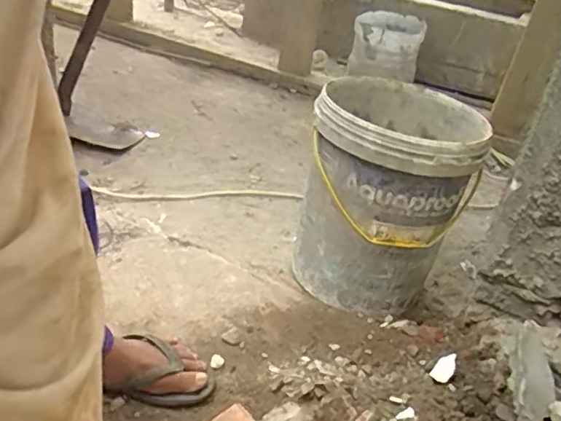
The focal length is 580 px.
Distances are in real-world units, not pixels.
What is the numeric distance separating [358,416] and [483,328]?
0.279 metres

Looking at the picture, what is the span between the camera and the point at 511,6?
86.03 inches

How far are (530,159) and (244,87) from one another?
1290mm

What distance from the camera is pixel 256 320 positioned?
1.020m

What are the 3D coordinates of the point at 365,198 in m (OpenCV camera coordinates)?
(0.140, -0.020, 0.962)

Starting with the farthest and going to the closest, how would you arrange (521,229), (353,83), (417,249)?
(353,83), (417,249), (521,229)

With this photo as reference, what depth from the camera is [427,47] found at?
215.1 cm

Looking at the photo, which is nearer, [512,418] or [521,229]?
[512,418]

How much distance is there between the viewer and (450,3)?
2.080 metres

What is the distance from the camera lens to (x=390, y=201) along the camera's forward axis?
0.951 metres

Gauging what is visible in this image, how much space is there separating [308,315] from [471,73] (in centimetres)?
150.9

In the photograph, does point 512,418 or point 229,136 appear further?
point 229,136

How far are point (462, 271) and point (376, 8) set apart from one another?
1.250 m

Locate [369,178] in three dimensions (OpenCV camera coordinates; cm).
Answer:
(14.4, -5.1, 94.6)

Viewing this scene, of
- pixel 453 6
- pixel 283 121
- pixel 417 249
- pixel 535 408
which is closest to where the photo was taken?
pixel 535 408

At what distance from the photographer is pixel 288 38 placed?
2092mm

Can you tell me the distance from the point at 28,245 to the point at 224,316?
2.576ft

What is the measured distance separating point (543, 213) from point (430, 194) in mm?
171

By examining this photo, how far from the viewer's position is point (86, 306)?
318 millimetres

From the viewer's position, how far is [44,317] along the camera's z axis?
0.276 meters

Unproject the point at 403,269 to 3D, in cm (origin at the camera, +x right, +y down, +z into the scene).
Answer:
(21.9, 10.4, 103.9)

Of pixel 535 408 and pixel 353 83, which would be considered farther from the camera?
pixel 353 83

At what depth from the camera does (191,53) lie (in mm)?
2127
